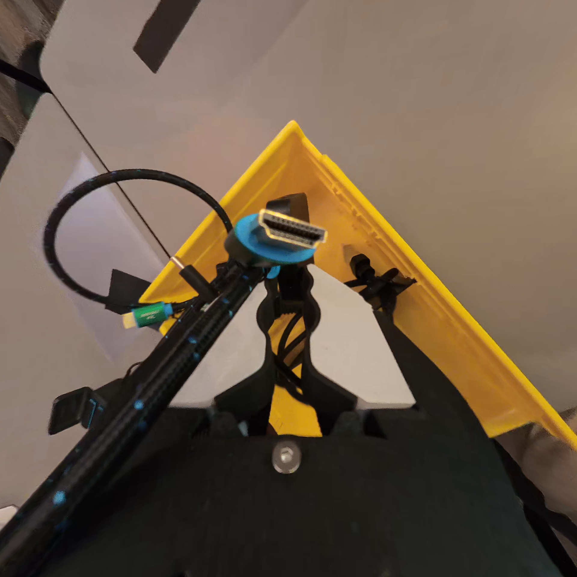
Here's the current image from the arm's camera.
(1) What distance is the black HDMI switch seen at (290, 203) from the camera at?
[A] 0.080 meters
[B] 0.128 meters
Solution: B
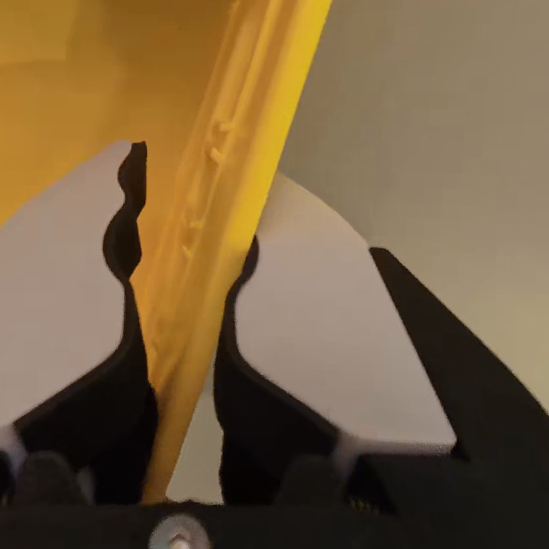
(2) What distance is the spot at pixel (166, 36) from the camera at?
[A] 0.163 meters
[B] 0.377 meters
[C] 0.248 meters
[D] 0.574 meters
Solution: A
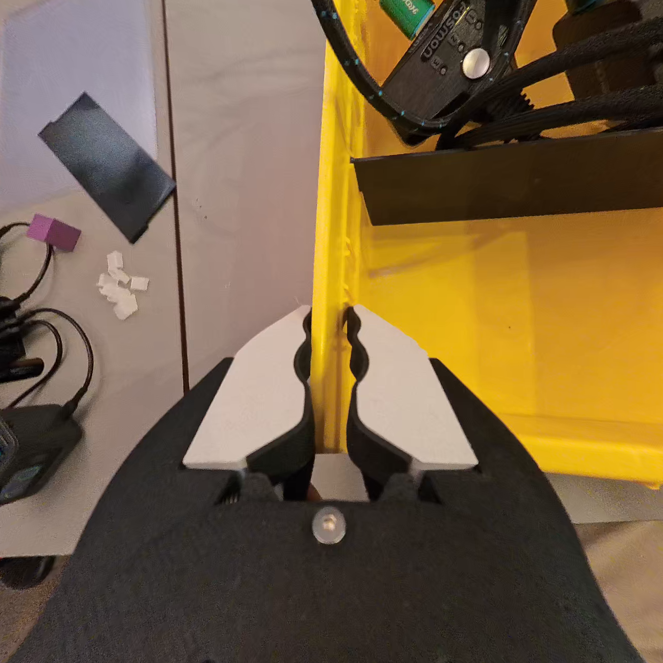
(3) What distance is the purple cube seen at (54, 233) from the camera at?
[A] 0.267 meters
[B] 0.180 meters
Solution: A
